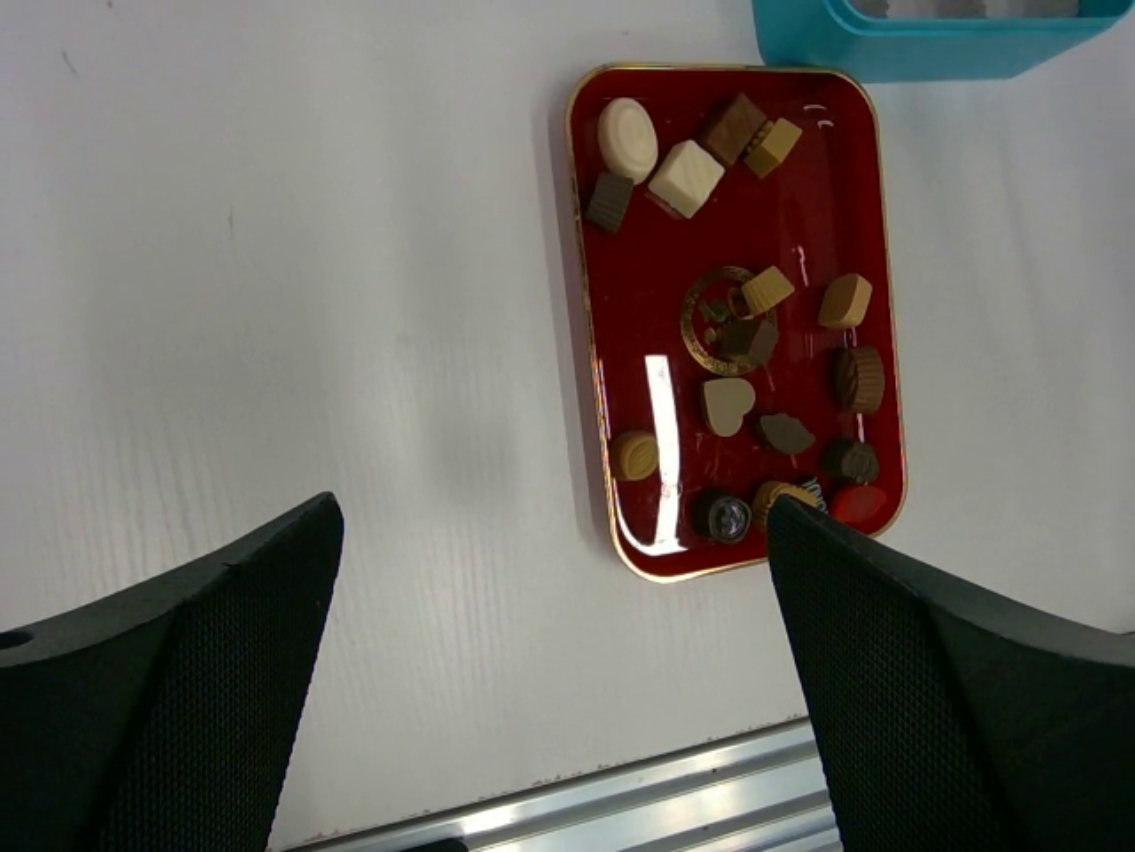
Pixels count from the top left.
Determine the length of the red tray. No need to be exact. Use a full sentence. At its longest, the red tray measures roughly 24 cm.
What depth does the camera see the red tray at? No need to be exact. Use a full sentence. The distance between the lens and the red tray is 36 cm.
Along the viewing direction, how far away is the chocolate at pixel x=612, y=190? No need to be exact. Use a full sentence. The chocolate at pixel x=612, y=190 is at a depth of 32 cm.
